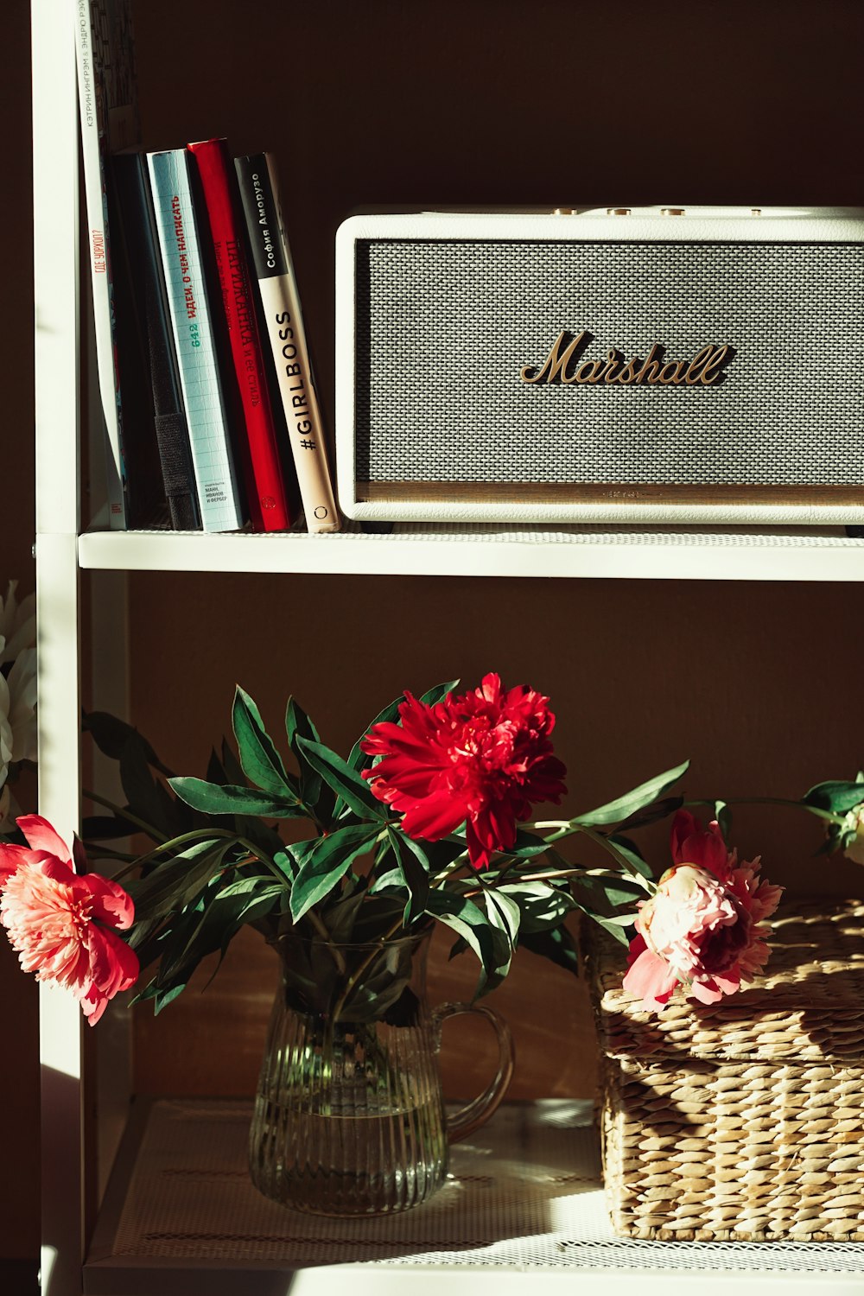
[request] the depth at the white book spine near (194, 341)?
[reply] roughly 1104 mm
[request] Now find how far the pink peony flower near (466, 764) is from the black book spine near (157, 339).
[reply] roughly 308 mm
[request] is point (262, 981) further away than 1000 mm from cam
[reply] yes
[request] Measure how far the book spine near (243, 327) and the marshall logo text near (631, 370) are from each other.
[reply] roughly 222 mm
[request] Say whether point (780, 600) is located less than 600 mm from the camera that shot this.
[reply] no
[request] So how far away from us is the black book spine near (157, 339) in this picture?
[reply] roughly 1107 mm
